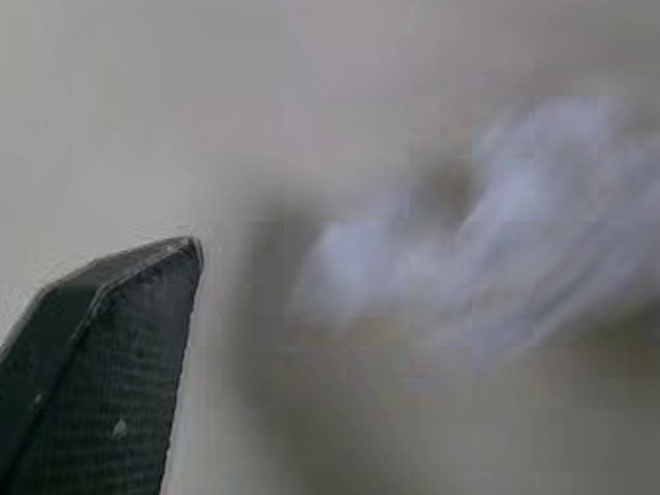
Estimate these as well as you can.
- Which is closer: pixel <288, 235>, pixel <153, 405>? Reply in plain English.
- Pixel <288, 235> and pixel <153, 405> differ in depth, and the closer of them is pixel <153, 405>.
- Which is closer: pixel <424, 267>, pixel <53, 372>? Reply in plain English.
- Pixel <424, 267> and pixel <53, 372> differ in depth, and the closer of them is pixel <53, 372>.
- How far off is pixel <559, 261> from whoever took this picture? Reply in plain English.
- Looking through the camera, pixel <559, 261> is about 108 mm away.
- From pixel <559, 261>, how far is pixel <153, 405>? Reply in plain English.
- In the real scene, pixel <559, 261> and pixel <153, 405> are separated by 58 mm, point to point.
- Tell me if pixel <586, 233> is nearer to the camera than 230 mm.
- yep
